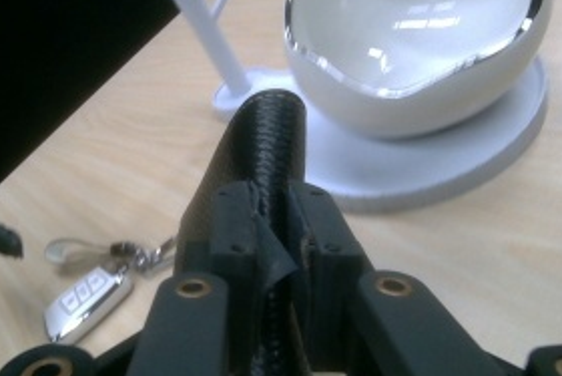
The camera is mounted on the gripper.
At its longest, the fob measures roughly 0.066 m.
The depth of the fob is 0.296 m.
